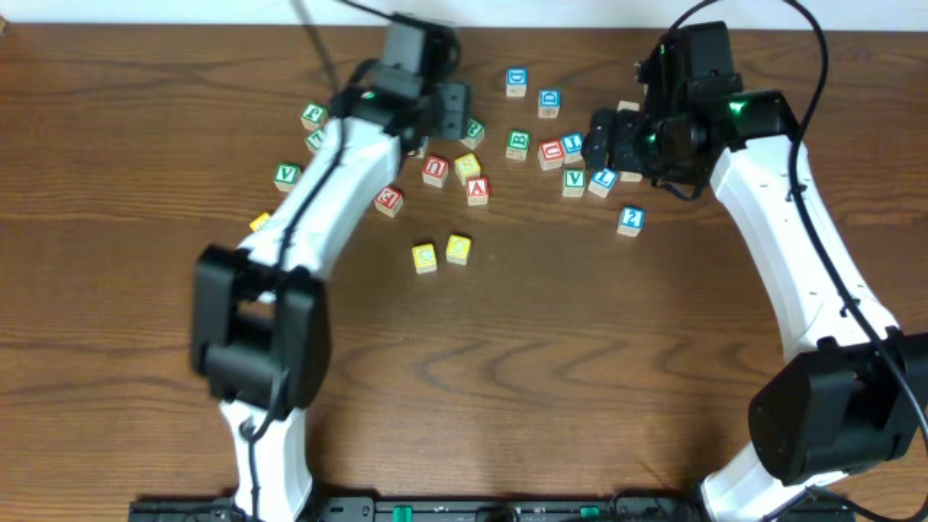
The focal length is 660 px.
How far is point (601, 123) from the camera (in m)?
0.72
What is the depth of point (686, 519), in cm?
71.2
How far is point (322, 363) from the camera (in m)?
0.53
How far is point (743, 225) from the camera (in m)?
0.53
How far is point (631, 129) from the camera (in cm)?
71.1
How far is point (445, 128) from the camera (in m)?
0.78
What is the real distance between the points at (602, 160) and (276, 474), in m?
0.46
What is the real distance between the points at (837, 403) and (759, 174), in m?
0.18
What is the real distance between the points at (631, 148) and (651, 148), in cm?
3.6
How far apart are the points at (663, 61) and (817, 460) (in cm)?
37.3
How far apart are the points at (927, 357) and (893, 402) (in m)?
0.06
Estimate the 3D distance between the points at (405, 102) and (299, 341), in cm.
25.5
